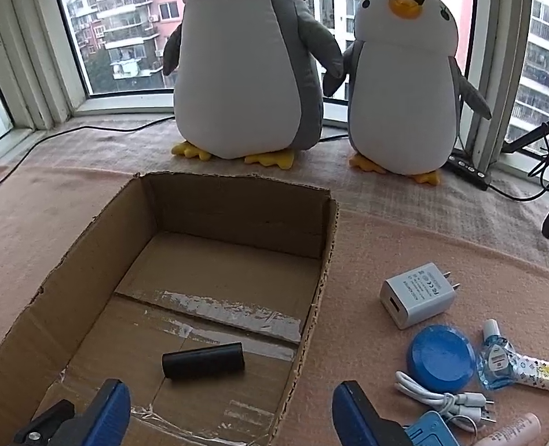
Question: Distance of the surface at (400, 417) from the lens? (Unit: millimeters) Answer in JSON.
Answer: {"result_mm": 188}

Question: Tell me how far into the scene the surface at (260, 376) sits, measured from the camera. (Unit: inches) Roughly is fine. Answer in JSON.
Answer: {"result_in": 8}

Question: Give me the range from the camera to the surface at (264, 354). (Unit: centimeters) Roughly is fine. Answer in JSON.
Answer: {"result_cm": 22}

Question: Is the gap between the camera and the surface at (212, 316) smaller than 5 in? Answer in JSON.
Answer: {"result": false}

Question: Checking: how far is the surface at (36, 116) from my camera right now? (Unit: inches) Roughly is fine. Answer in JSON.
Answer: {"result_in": 22}

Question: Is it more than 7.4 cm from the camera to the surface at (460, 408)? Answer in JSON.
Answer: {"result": true}

